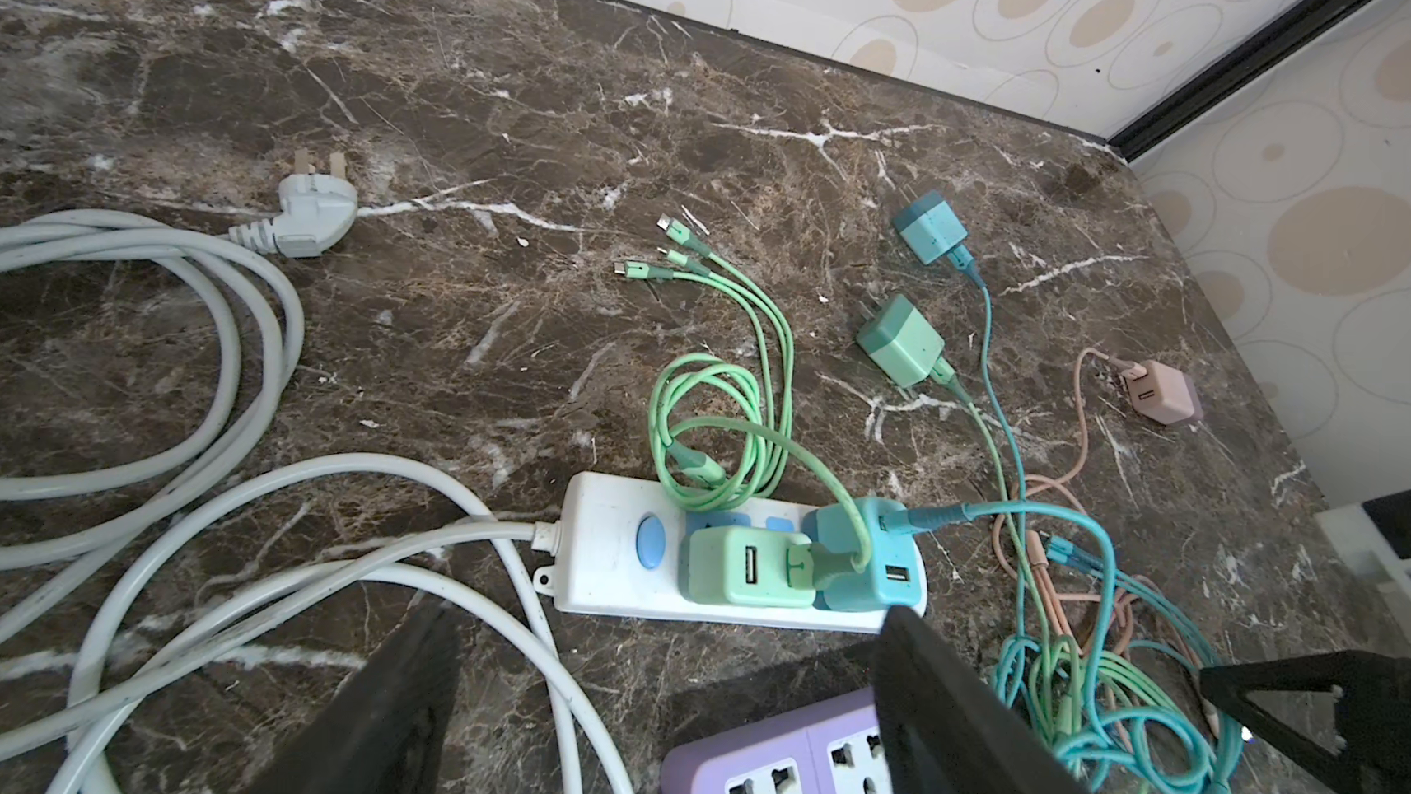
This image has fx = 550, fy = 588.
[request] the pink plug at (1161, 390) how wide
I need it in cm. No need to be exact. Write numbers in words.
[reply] five centimetres
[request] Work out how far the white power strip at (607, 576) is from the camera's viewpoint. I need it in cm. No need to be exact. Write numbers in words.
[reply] twenty-three centimetres
